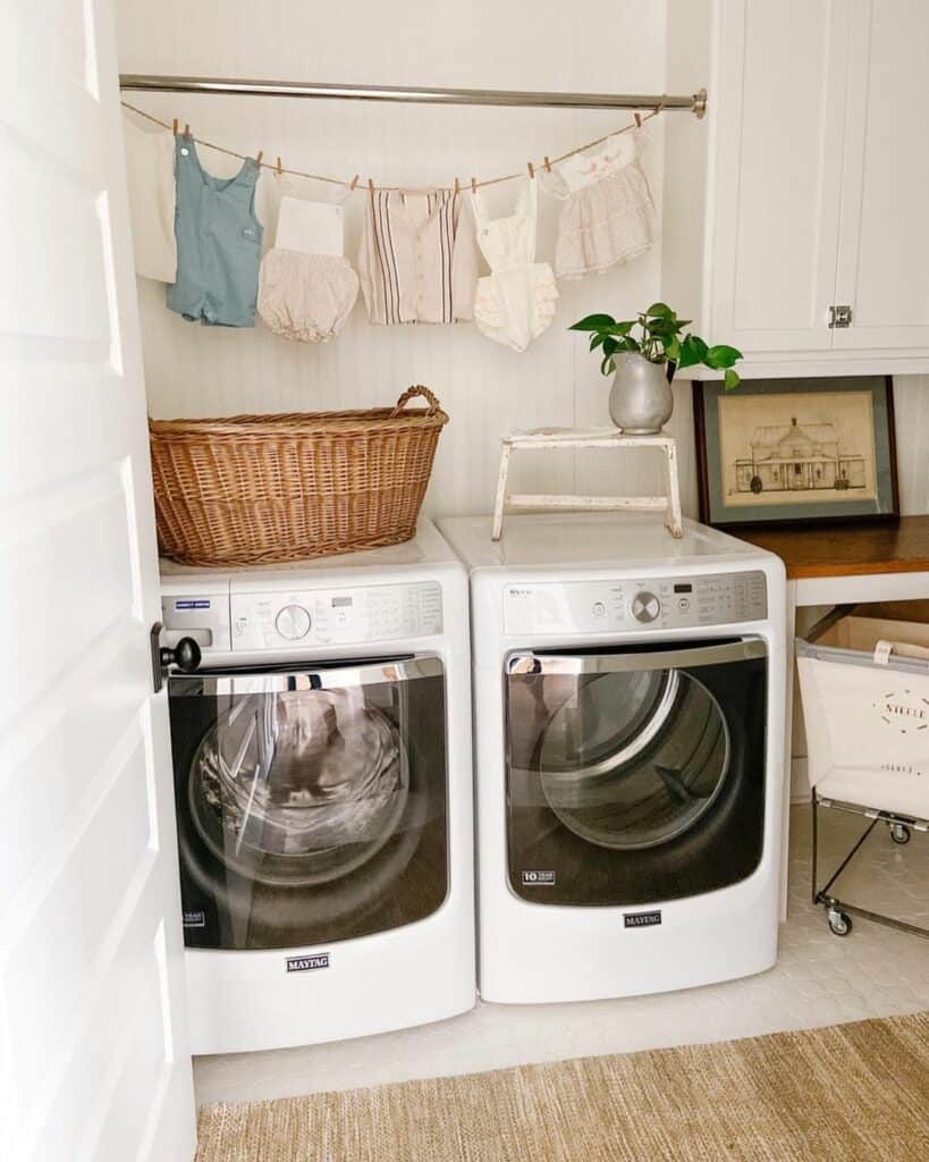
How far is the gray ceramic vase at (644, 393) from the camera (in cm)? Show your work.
Opposite edges: (639, 354), (639, 435)
Actual size ≈ 16.9 cm
Apparent size = 435 − 354 = 81 px
Focal length ≈ 1040 px
Distance from the camera = focal length × actual size ÷ apparent size = 1040 × 16.9 ÷ 81 = 217.0 cm
